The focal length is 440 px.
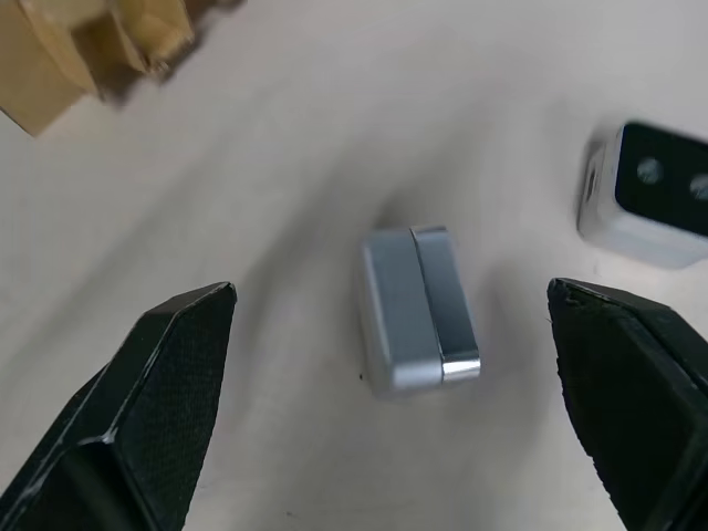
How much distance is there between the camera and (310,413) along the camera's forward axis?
123mm

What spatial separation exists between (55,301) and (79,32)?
0.084 meters

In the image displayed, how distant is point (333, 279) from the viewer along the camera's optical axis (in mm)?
141

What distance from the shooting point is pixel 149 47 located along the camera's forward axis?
0.500 ft

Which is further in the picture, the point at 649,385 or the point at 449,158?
the point at 449,158

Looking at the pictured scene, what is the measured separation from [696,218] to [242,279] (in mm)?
147

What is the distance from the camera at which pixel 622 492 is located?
70 mm

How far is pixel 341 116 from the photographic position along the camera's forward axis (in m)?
0.169

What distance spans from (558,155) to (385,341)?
114 mm

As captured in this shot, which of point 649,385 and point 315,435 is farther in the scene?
point 315,435

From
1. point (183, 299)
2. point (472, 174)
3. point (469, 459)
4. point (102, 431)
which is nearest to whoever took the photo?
point (102, 431)

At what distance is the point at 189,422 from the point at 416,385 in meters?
0.053

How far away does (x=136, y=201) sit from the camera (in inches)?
5.85

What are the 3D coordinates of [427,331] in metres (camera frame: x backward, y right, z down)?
(-0.106, 0.020, 0.016)

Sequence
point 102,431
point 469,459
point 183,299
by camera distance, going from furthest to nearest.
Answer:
point 469,459 > point 183,299 > point 102,431

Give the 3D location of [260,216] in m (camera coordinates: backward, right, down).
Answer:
(-0.149, -0.029, -0.016)

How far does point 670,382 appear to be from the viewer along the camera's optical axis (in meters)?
0.060

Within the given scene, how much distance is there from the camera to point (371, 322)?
4.35 inches

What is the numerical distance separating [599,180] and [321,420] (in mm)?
125

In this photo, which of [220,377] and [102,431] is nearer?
[102,431]

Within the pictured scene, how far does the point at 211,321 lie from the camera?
3.39 inches

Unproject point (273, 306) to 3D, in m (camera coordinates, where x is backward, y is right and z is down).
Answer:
(-0.136, -0.023, 0.013)

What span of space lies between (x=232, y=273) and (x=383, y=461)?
72 mm
